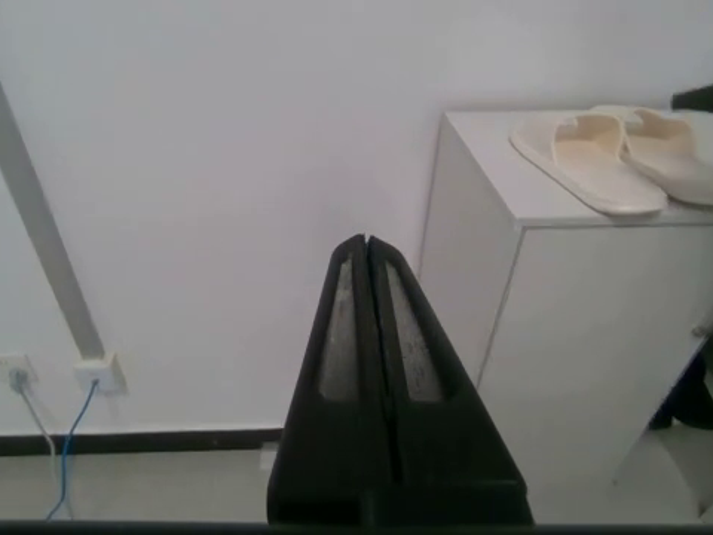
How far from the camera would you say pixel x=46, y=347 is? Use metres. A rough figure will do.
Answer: Approximately 0.69m
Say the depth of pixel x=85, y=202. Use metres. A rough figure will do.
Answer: Approximately 0.57m
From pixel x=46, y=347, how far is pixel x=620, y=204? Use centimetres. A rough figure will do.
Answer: Approximately 75cm
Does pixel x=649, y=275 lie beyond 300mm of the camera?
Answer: Yes
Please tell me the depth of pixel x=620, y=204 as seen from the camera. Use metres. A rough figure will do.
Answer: Approximately 0.37m
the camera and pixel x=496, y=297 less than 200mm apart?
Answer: No
